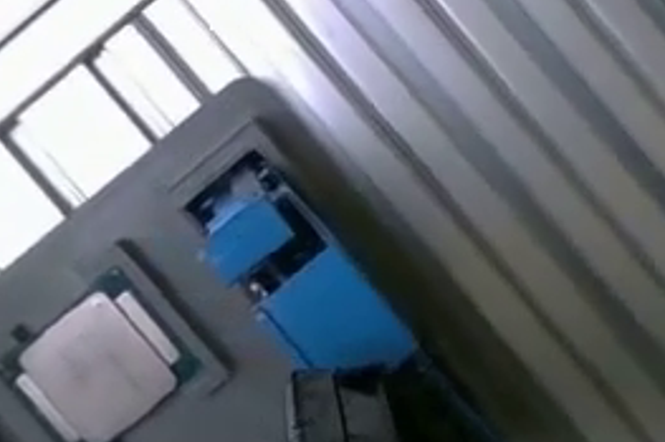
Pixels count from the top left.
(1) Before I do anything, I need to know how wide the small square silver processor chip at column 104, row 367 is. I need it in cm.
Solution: 4.9
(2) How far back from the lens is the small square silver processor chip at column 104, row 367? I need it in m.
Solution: 0.328
